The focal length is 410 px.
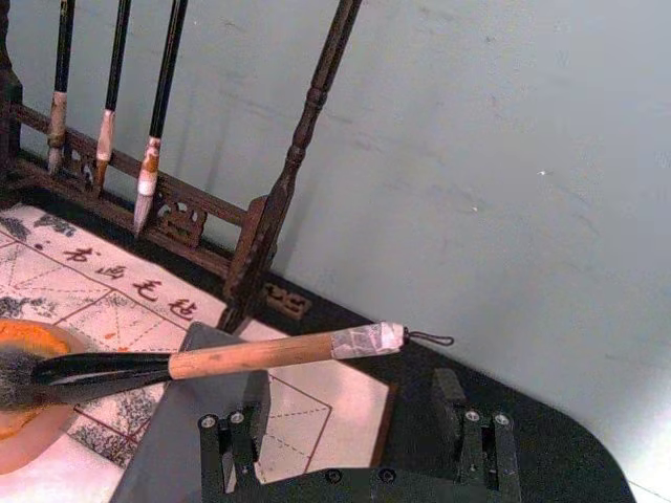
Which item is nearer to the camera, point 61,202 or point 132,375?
point 132,375

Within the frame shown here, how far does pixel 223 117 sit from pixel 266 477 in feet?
1.09

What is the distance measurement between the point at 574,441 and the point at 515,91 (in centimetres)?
33.0

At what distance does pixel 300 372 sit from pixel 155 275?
161 millimetres

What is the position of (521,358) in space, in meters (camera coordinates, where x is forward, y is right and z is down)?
(0.424, 0.195, 0.111)

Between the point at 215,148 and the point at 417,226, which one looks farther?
the point at 215,148

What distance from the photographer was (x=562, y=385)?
1.383 feet

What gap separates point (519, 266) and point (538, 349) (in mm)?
93

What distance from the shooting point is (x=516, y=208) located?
0.37 metres

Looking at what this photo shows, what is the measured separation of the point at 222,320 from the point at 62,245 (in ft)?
0.61

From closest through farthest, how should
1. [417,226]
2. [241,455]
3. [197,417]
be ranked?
[241,455], [197,417], [417,226]

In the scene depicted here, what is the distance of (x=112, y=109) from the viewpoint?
300mm

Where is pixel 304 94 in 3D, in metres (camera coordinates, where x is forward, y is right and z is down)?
(0.392, -0.027, -0.150)

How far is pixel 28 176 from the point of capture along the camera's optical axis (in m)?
0.34

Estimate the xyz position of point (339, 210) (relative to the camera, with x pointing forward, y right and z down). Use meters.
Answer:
(0.423, 0.006, -0.043)

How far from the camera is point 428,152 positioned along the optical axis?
1.242 feet

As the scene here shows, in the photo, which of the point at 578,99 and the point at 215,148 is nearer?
the point at 578,99

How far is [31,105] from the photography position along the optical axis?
1.580ft

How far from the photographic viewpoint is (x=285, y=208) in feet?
0.99

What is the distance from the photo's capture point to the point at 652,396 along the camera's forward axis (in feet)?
1.31

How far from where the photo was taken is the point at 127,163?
316mm

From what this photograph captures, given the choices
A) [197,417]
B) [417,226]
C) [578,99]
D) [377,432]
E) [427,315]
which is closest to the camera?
[197,417]

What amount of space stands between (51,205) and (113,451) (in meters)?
0.29
